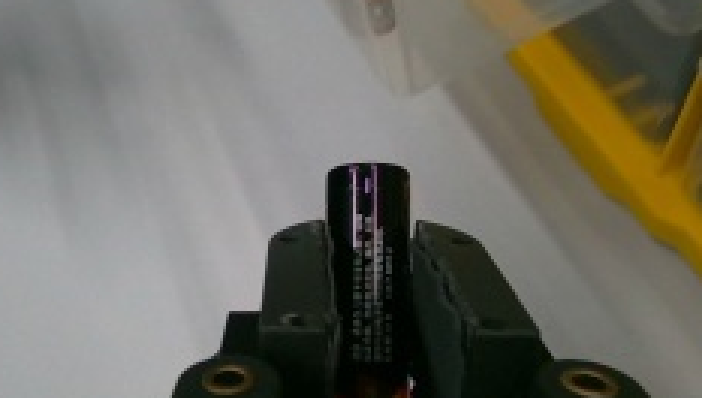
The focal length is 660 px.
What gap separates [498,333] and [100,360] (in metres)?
0.23

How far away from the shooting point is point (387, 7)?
138mm

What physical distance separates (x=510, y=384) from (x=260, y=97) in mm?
269

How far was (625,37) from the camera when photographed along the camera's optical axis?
235mm

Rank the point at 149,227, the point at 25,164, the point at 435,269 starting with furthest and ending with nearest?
the point at 25,164
the point at 149,227
the point at 435,269

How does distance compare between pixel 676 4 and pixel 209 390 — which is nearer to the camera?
pixel 209 390

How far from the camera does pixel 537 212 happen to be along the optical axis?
0.27 meters

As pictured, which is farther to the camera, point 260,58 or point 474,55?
point 260,58

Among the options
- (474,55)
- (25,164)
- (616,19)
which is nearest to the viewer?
(474,55)

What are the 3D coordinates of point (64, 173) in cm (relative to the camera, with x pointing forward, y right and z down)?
(32.0, -14.4, -1.3)

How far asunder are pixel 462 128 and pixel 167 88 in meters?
0.15

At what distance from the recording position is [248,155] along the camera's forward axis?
1.008 feet

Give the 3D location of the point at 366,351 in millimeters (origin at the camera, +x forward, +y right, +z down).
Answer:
(95, 2, 22)

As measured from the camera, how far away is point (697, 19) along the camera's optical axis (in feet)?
0.60

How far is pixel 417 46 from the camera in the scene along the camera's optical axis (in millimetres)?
147

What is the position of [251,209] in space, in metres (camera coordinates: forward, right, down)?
(0.292, -0.045, 0.005)

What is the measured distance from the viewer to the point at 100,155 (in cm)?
32.2

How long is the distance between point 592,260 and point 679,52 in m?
0.08

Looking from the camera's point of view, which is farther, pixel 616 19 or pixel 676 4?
pixel 616 19

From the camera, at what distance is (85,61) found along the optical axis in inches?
14.11

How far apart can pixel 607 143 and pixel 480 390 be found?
20.3 cm

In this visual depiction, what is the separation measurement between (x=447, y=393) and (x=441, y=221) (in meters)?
0.20

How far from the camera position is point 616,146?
25.3cm
